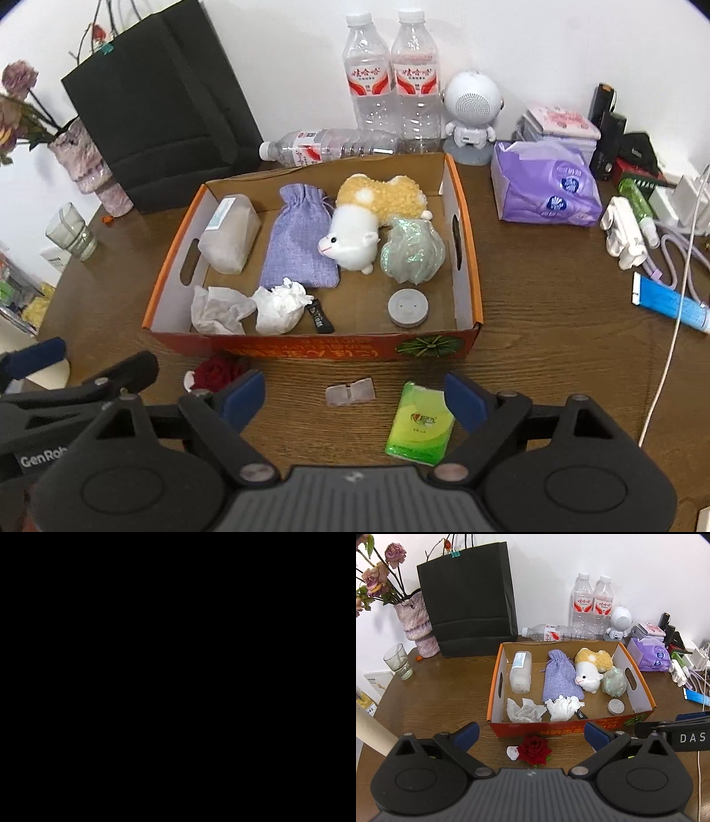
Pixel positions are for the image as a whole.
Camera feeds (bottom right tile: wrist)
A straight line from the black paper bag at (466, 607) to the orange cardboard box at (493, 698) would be 0.263 meters long.
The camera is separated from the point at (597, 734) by 0.112 meters.
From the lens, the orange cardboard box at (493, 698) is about 0.306 meters away.
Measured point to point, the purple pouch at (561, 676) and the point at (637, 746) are 0.296 meters apart.
